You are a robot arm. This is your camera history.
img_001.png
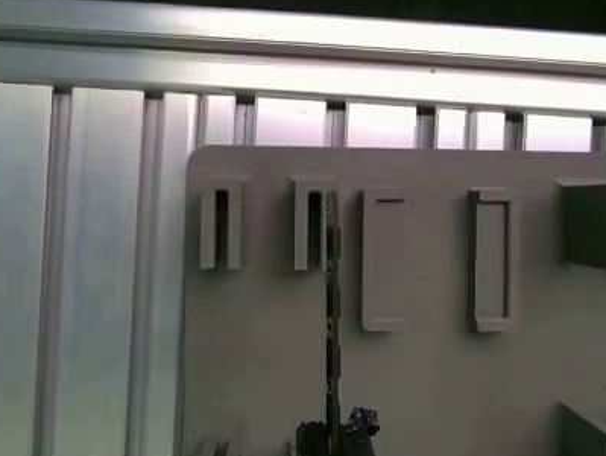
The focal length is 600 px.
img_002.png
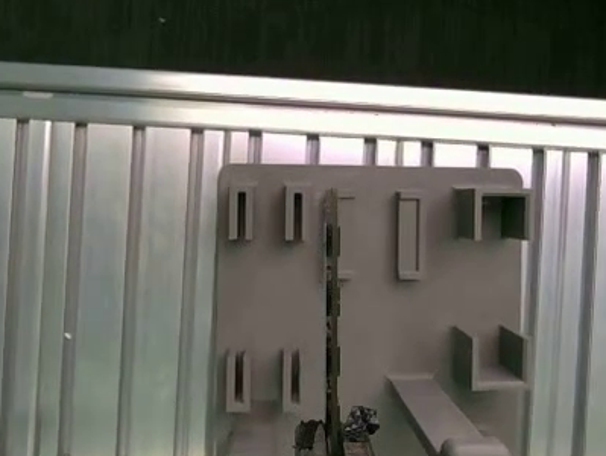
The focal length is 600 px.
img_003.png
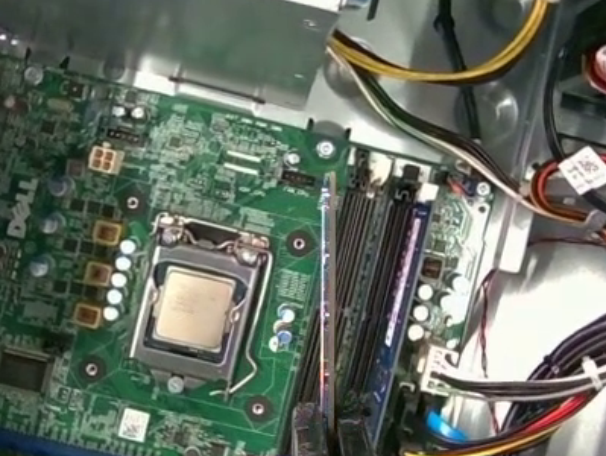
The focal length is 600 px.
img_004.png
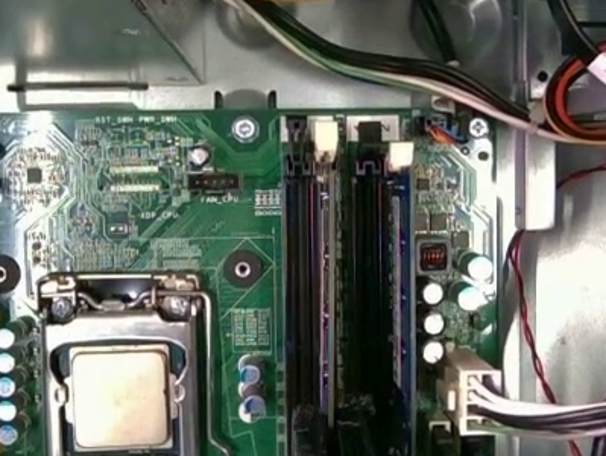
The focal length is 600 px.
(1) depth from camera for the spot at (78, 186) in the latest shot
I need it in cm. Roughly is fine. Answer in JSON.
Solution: {"value_cm": 18}
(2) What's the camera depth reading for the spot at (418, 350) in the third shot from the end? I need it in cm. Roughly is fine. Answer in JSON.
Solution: {"value_cm": 42}
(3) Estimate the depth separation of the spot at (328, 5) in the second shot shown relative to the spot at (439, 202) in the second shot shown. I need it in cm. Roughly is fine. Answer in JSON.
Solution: {"value_cm": 79}
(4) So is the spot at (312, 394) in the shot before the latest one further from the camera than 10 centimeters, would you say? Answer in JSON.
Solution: {"value": true}
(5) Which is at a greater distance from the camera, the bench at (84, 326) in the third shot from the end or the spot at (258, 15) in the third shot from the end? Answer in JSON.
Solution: {"value": "spot at (258, 15) in the third shot from the end"}
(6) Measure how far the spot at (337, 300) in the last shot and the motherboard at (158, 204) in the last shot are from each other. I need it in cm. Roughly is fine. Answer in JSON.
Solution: {"value_cm": 6}
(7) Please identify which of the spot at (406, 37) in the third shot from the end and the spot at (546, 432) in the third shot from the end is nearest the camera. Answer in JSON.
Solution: {"value": "spot at (546, 432) in the third shot from the end"}
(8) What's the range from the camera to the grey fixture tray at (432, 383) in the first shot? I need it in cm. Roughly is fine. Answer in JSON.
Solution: {"value_cm": 26}
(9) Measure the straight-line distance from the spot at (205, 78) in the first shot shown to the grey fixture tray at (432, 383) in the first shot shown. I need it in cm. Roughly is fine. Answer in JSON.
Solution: {"value_cm": 16}
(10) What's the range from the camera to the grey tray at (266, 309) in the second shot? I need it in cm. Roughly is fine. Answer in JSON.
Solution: {"value_cm": 41}
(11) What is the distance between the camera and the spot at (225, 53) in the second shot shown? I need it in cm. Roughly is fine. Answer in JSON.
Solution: {"value_cm": 120}
